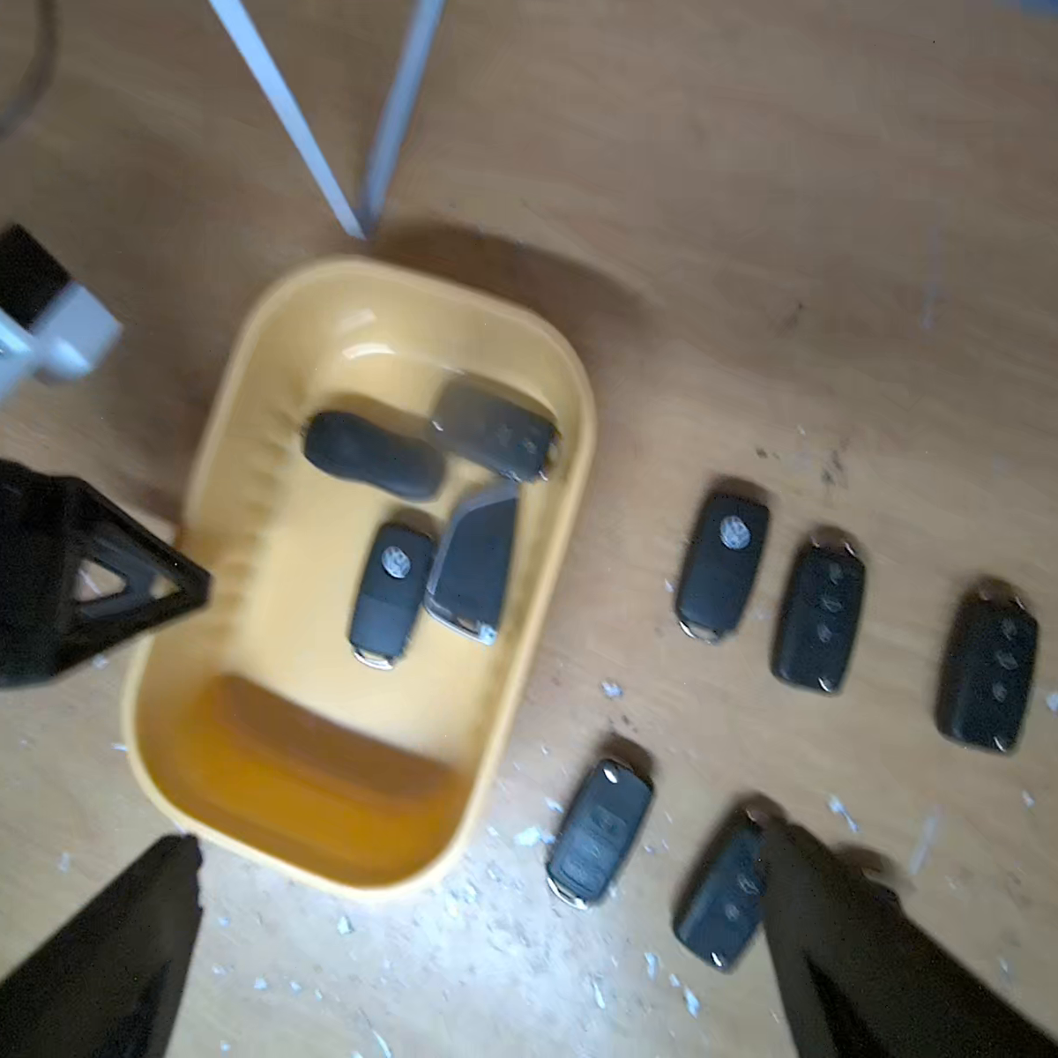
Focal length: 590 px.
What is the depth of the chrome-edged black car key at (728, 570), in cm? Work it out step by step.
Real size ≈ 3.4 cm
Edges: (685, 558), (755, 578)
Size in the image = √((755 − 685)² + (578 − 558)²) = 73 px
Distance = focal length × real size / size in the image = 590 × 3.4 / 73 = 27.5 cm
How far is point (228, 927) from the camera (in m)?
0.316
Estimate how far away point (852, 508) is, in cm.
30.0
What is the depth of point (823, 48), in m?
0.321
